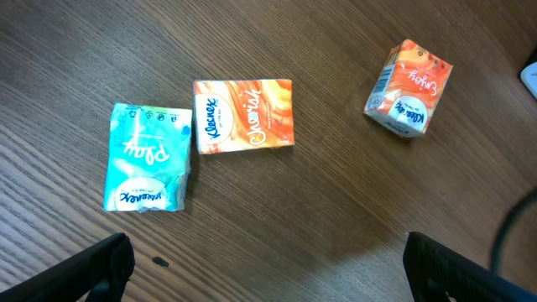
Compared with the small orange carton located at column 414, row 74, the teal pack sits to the left in the photo.
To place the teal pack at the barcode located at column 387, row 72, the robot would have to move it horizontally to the right in the image.
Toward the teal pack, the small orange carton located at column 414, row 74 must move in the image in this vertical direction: down.
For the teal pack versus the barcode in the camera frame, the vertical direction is down.
